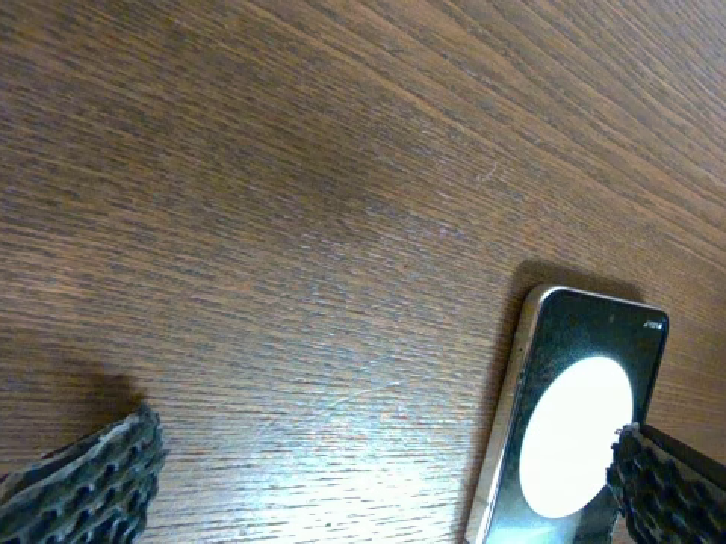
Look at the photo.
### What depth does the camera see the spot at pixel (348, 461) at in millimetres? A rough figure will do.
about 127 millimetres

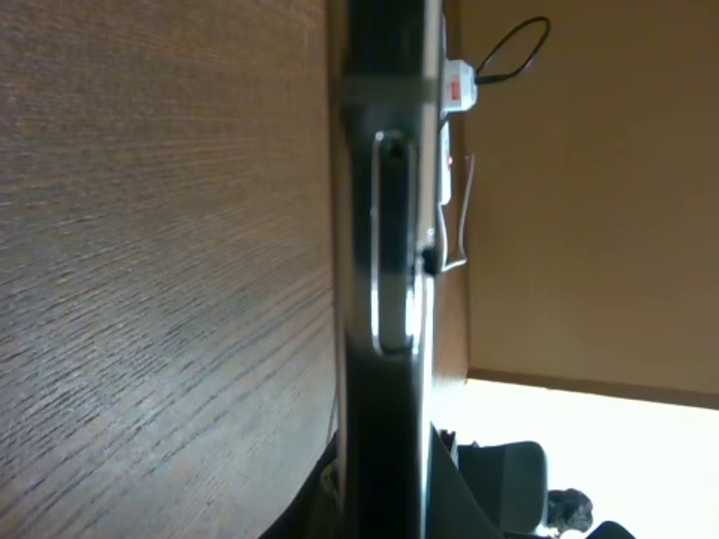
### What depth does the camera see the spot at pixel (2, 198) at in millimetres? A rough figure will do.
about 120 millimetres

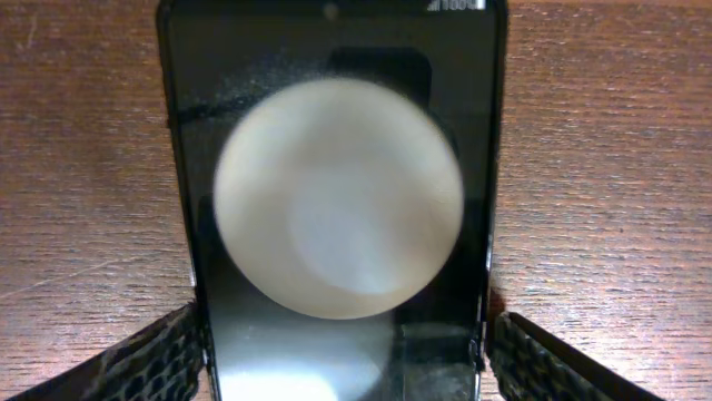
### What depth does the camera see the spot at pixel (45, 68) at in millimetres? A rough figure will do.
about 83 millimetres

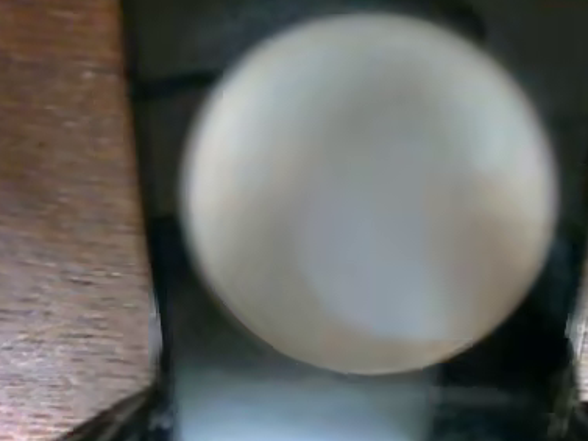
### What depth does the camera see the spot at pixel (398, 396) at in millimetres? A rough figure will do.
about 89 millimetres

